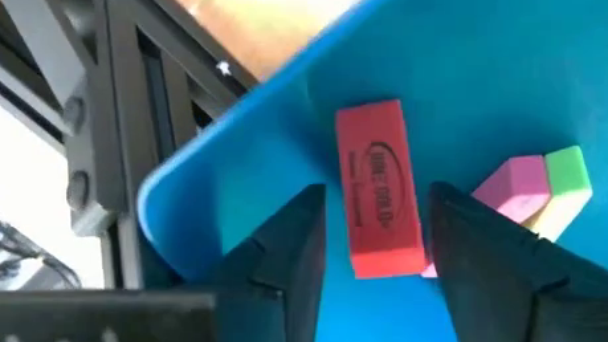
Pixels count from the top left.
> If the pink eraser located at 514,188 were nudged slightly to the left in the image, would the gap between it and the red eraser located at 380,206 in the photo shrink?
yes
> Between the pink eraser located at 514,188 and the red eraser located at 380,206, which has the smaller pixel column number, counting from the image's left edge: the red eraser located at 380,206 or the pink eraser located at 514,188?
the red eraser
